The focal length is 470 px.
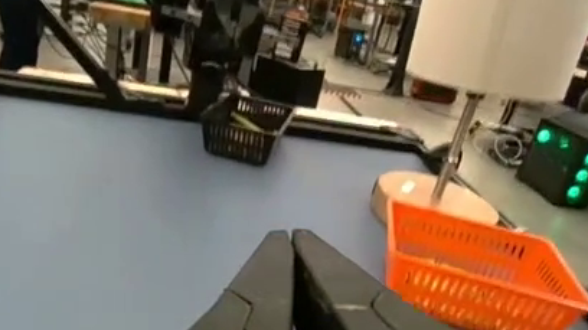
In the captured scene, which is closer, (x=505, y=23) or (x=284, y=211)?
(x=505, y=23)

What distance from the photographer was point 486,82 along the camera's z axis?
465 mm

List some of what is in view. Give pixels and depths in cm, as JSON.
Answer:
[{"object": "black basket", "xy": [248, 131], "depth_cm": 61.8}]

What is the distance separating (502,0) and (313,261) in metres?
0.431

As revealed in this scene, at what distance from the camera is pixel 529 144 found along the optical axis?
3813 millimetres

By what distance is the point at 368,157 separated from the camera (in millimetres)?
756

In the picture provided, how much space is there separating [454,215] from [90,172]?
376 millimetres

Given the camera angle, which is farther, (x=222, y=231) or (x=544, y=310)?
(x=222, y=231)

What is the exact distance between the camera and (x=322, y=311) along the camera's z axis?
0.250 ft

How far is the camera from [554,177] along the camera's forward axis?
3384 mm

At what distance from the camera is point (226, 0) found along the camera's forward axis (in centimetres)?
55.9

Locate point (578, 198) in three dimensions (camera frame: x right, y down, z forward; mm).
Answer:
(1879, 224, 3347)

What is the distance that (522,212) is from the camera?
3156 mm

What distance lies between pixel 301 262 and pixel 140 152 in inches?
20.40

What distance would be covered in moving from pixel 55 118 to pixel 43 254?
12.78 inches

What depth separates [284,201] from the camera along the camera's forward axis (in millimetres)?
531

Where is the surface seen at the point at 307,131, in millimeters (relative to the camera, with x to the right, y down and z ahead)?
(20, -54, 781)

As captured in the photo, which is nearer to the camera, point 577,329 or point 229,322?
point 229,322
